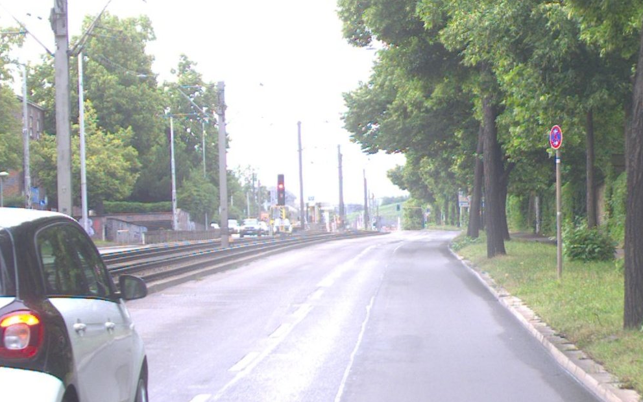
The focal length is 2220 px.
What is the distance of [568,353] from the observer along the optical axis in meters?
23.4

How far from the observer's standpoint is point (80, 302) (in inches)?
449

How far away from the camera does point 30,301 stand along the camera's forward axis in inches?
408

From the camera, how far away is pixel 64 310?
1101cm

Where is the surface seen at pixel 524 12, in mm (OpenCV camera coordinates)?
(3563, -3284, 38932)

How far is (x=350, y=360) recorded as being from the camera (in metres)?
22.4

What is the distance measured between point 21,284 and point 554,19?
95.5 ft

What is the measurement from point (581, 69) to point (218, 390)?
21978mm

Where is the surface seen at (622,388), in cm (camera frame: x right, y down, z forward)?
(240, 148, 1761)

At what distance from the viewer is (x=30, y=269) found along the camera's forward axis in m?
10.6

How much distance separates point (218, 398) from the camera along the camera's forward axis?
1800cm

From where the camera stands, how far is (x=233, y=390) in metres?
18.7

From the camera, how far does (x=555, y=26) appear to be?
39.6 metres

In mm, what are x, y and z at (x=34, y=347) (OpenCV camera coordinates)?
(-1302, 665, 10174)
